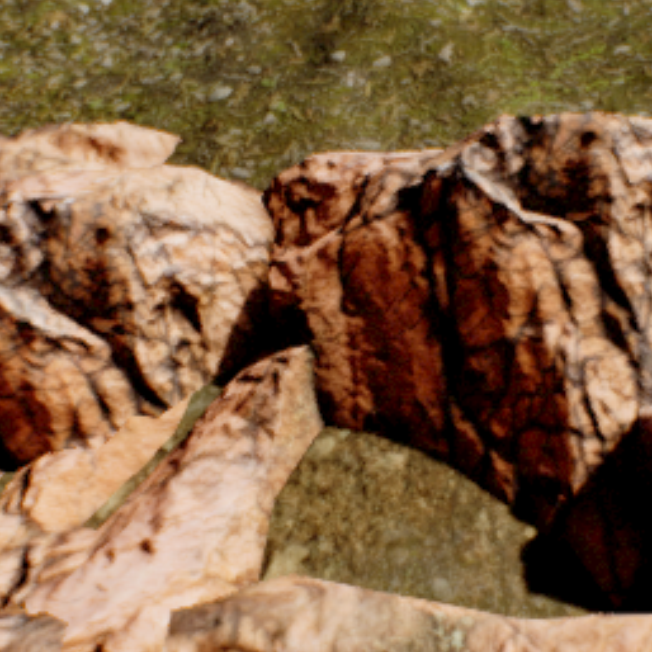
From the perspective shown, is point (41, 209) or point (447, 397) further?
point (41, 209)

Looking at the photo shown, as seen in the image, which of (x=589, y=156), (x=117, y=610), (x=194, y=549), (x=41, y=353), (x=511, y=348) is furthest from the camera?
(x=41, y=353)

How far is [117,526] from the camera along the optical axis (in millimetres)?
23905

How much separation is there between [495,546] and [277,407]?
26.5 feet

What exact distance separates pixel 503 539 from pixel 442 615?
329 centimetres

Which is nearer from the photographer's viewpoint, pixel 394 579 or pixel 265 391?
pixel 394 579

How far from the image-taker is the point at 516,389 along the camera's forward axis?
22.7 meters

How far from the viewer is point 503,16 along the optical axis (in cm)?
4462

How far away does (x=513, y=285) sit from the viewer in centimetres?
2353

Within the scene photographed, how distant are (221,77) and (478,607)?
34052mm

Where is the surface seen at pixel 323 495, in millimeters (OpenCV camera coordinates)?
(33, 5024, 23910)

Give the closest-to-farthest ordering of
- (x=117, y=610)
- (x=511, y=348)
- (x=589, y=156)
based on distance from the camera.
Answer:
(x=117, y=610) → (x=511, y=348) → (x=589, y=156)

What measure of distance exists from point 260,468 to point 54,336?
829cm

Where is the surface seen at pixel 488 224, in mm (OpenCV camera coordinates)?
(5030, -3063, 24360)

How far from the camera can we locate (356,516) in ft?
75.5

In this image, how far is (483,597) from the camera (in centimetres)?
2031

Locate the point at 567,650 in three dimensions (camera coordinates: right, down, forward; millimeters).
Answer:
(5567, 7445, 17969)

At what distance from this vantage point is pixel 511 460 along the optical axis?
22.5 metres

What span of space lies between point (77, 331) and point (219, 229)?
5988 millimetres

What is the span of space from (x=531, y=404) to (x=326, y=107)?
23.6 m

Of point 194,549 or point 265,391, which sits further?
point 265,391

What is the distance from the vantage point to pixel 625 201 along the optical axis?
23642 millimetres

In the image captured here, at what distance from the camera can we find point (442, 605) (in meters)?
19.6
